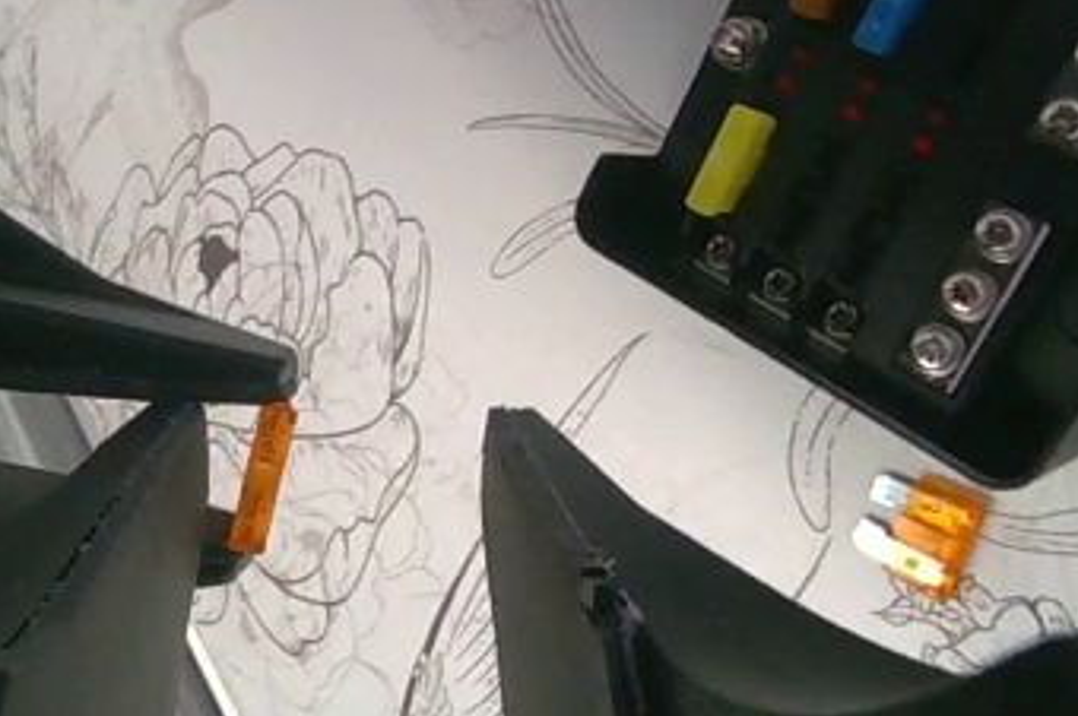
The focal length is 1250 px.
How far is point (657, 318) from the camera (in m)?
0.254
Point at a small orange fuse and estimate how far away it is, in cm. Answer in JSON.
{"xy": [264, 473], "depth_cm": 15.5}
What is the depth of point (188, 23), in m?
0.350
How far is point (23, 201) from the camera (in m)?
0.403
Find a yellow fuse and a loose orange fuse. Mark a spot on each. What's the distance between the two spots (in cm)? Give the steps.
Yellow fuse: pixel (730, 159), depth ≈ 20.8 cm
Loose orange fuse: pixel (930, 527), depth ≈ 21.6 cm
Difference across the image ≈ 7.3 cm
Depth difference = 21.6 - 20.8 = 0.8 cm
Distance = sqrt(difference across the image^2 + depth difference^2) = sqrt(7.3^2 + 0.8^2) = 7.3 cm
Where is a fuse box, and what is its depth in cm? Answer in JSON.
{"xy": [968, 163], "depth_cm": 19.2}
